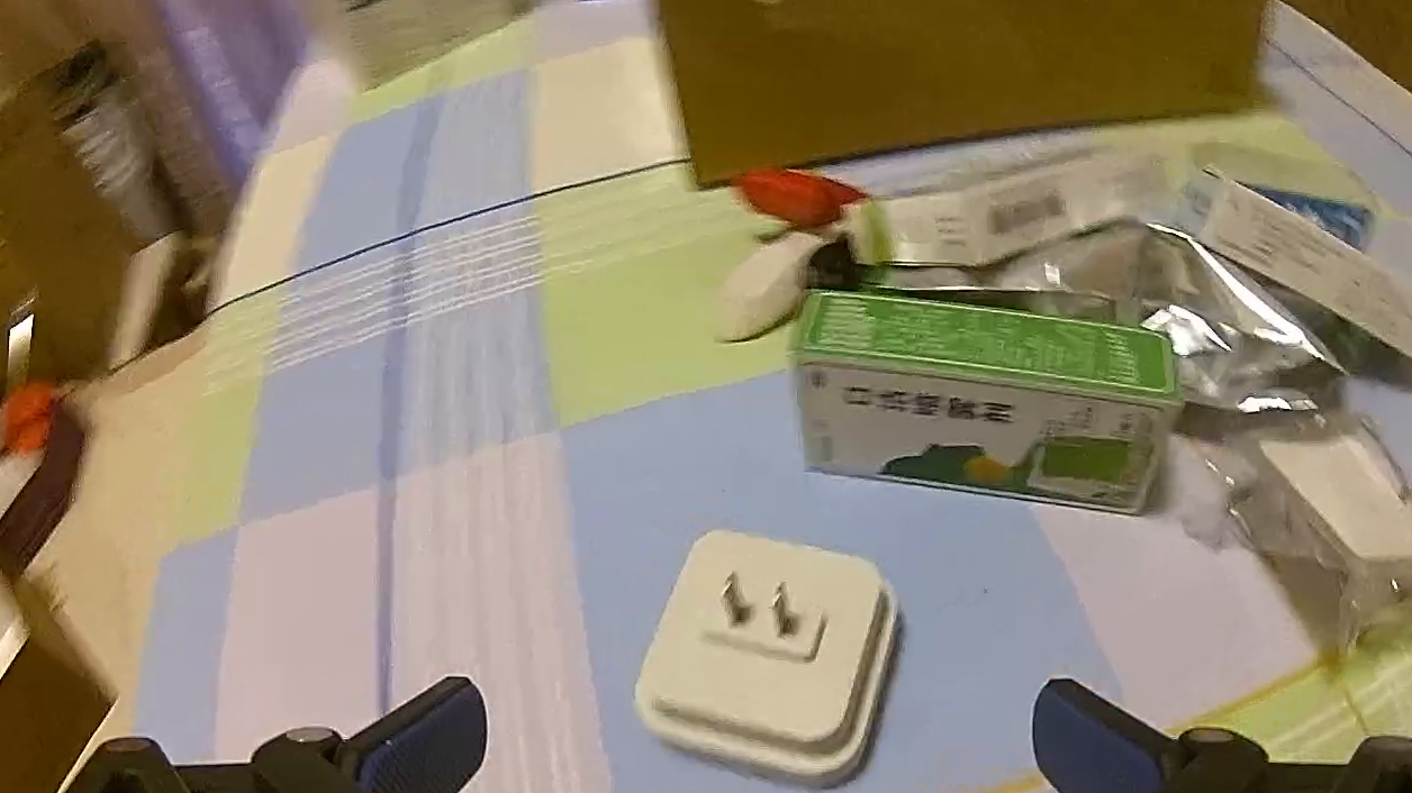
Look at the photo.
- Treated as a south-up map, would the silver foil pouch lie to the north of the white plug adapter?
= no
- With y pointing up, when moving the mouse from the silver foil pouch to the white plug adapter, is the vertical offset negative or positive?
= negative
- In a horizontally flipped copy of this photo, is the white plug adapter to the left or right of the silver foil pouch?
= right
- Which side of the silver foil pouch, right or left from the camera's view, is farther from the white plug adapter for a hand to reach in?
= right
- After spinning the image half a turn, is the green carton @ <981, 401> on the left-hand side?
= yes
